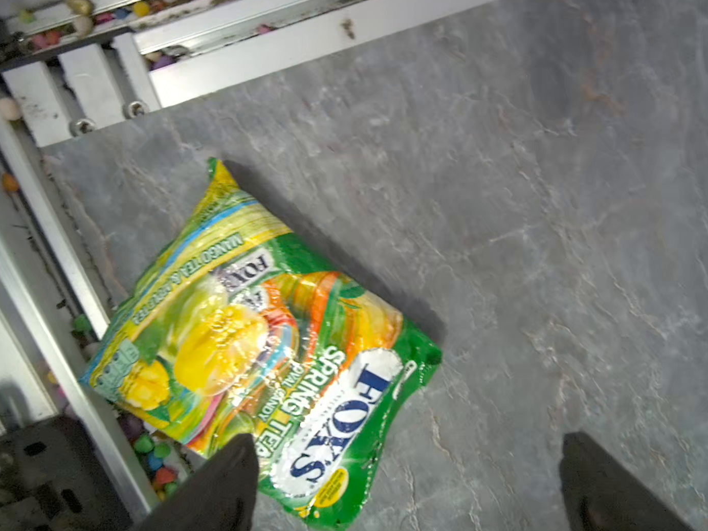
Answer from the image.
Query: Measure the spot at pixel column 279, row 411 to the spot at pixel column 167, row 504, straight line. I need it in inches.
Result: about 5 inches
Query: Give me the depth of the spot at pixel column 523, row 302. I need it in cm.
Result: about 20 centimeters
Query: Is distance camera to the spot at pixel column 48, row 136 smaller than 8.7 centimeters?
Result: nope
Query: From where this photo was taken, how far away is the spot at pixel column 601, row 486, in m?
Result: about 0.07 meters
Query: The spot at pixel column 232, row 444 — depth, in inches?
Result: about 4 inches
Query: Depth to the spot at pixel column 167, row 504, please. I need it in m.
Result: about 0.08 meters
